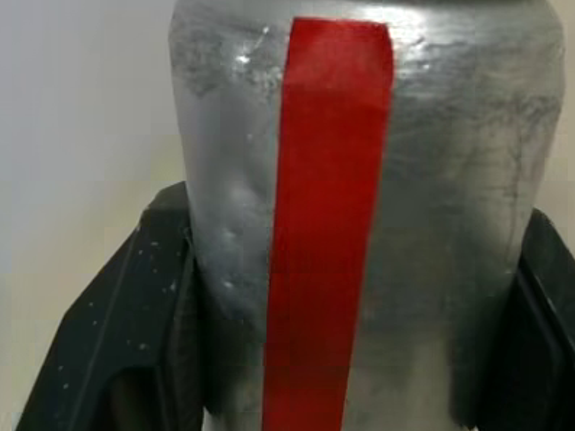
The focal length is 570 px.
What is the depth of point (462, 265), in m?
0.06
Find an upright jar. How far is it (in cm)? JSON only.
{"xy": [368, 187], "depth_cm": 5.7}
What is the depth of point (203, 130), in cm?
6.2
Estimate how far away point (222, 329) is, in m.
0.07
